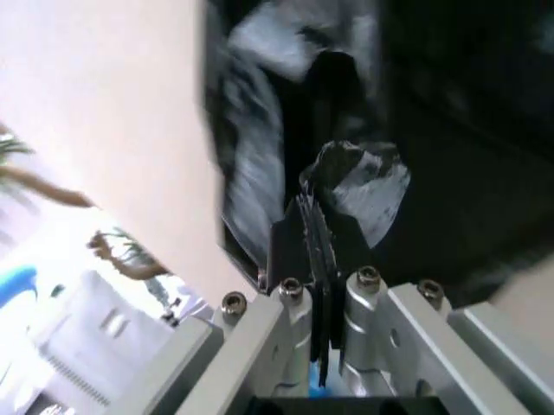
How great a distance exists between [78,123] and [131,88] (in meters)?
0.175

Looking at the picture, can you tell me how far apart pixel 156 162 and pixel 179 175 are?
1.99 inches

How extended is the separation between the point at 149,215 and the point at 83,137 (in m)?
0.174

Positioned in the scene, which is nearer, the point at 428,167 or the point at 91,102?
the point at 428,167

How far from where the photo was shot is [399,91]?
28.5 cm

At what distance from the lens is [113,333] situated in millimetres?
1056

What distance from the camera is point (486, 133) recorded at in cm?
26.5

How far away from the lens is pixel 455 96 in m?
0.268

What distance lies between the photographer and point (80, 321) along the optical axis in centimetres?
102.5

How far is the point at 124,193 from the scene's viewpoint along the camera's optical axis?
0.613 m

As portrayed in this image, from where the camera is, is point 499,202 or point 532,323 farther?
point 532,323

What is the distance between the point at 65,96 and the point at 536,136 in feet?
2.322

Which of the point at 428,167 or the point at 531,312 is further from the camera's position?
the point at 531,312

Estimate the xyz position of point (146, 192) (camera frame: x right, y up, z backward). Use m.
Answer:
(-0.266, 0.026, -0.584)

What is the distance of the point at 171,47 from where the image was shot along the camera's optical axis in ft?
1.339

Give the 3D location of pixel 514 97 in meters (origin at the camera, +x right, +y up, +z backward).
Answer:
(0.224, 0.078, -0.257)

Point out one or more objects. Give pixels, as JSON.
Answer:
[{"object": "garbage bag", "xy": [354, 177]}]

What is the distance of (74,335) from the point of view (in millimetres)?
999
